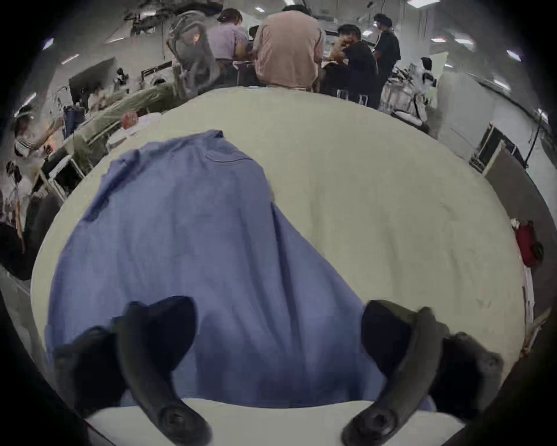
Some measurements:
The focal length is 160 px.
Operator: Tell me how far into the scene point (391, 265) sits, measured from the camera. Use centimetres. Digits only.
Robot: 13.5
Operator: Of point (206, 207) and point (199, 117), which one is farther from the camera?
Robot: point (199, 117)
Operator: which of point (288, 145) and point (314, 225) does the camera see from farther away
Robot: point (288, 145)
